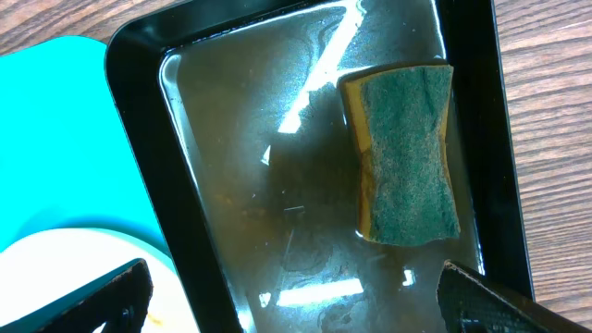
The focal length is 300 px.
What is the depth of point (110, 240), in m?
0.208
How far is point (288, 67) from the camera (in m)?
0.182
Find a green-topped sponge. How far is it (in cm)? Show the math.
Position in the image: (395, 98)
Endpoints: (396, 69), (416, 244)
Size in pixels = sqrt((416 - 396)**2 + (244 - 69)**2) = 176 px
Physical size ~ 9.3 cm
Distance = focal length * physical size / size in pixels = 300 * 9.3 / 176 = 15.9 cm
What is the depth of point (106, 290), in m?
0.073
